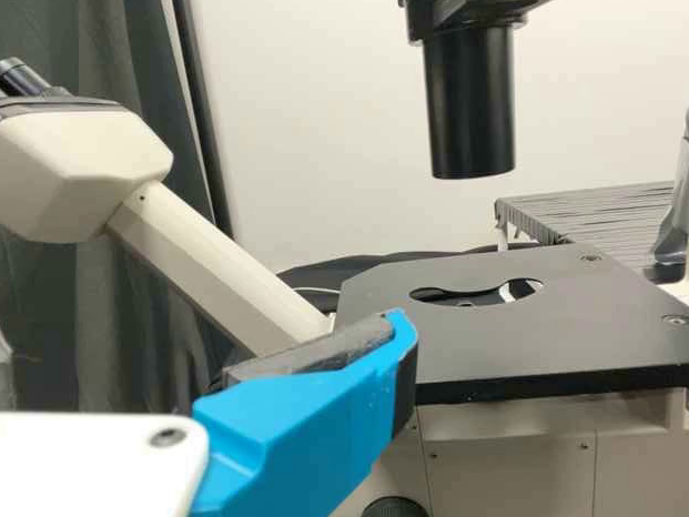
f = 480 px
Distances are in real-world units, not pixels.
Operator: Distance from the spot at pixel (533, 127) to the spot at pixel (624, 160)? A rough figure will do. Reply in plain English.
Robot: The estimated distance from the spot at pixel (533, 127) to the spot at pixel (624, 160) is 198 mm.
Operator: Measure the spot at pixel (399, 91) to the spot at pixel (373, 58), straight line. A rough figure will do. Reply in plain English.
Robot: Measured point to point, the spot at pixel (399, 91) and the spot at pixel (373, 58) are 90 mm apart.
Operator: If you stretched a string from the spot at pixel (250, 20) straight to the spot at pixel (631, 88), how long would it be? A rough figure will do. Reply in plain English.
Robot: The distance separating the spot at pixel (250, 20) and the spot at pixel (631, 88) is roughly 800 mm.
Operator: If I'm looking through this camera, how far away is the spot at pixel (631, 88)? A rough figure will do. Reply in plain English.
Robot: The spot at pixel (631, 88) sits 975 mm from the camera.
